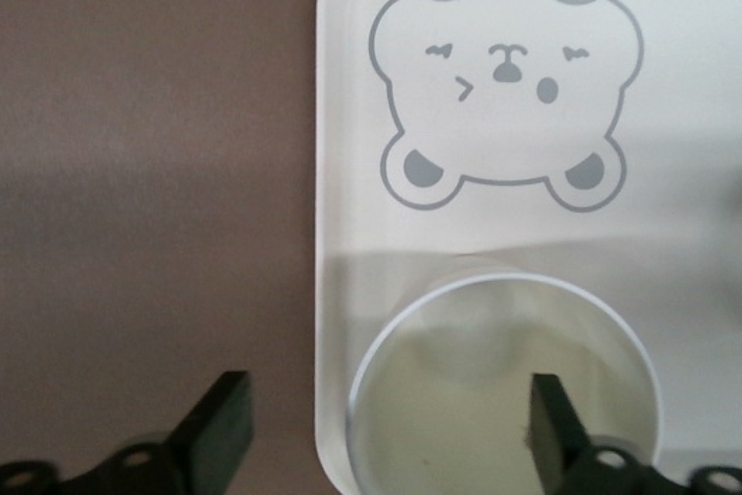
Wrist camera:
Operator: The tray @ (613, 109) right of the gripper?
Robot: yes
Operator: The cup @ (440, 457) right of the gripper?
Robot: yes
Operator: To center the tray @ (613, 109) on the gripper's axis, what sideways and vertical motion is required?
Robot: 8.2 cm right, 9.3 cm up
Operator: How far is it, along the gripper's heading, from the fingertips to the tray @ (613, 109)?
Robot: around 5.4 cm
